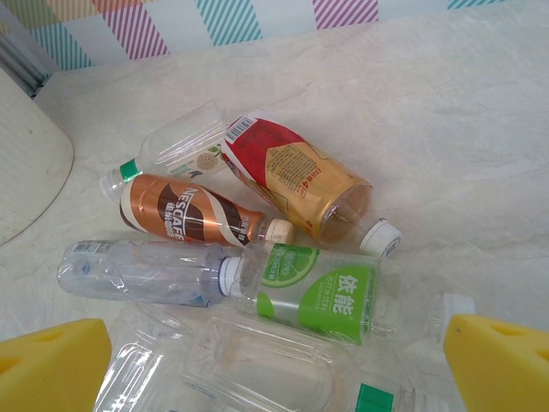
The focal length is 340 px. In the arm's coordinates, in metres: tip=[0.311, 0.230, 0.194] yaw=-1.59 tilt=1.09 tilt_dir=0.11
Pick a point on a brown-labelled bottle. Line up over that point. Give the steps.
Brown-labelled bottle: at (184, 210)
Spot straight below the gripper: (343, 400)
Offset right in the image ≈ -0.113 m
Offset up in the image ≈ 0.145 m
Image right, in the arm's axes = (cos(yaw), sin(yaw)) = (cos(-1.59), sin(-1.59)) = (-0.019, -1.000)
Image up, in the arm's axes = (-sin(yaw), cos(yaw)) = (1.000, -0.019)
Move = offset right × image right + offset up × image up = -0.113 × (-0.019, -1.000) + 0.145 × (1.000, -0.019) = (0.147, 0.110) m
New position = tip + move = (0.311, 0.230) + (0.147, 0.110) = (0.458, 0.340) m
Length of the move = √(0.147² + 0.110²) = 0.184 m
Lined up to begin with (within 0.02 m)? 0.184 ≥ 0.02, so no
